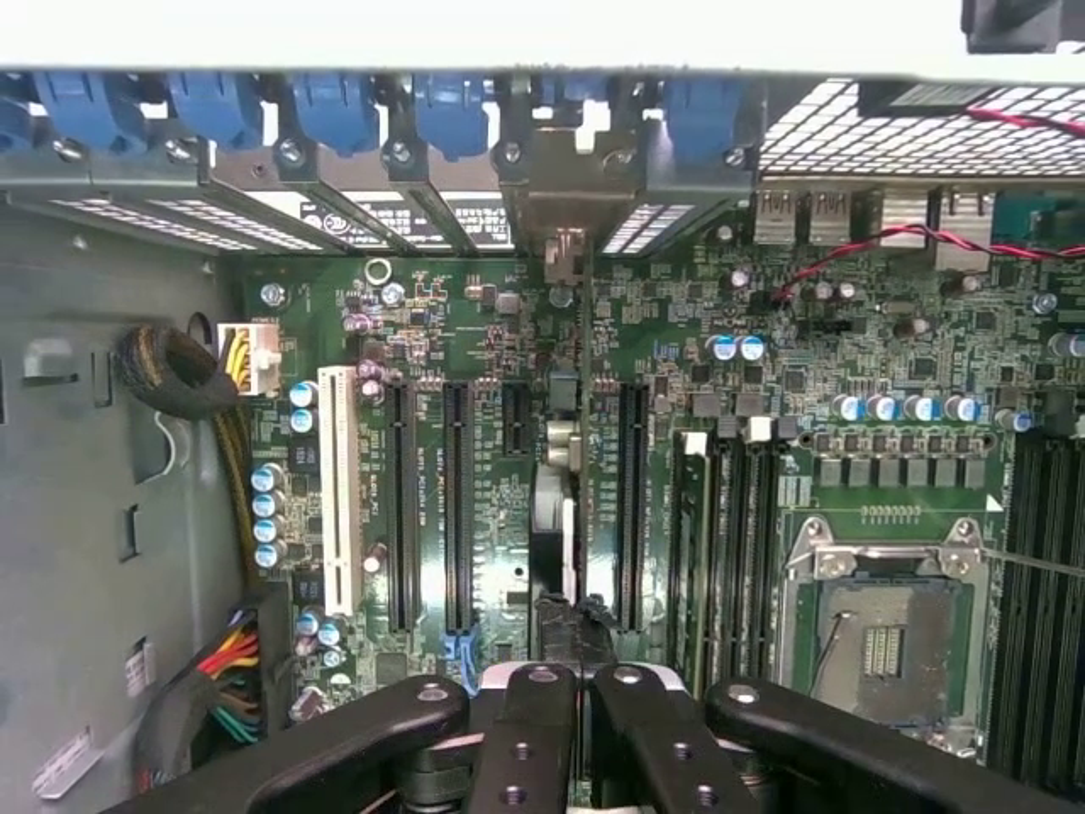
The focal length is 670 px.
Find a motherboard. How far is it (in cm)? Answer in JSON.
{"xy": [702, 448], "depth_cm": 22.0}
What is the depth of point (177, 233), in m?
0.177
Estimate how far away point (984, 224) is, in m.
0.202
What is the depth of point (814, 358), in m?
0.235
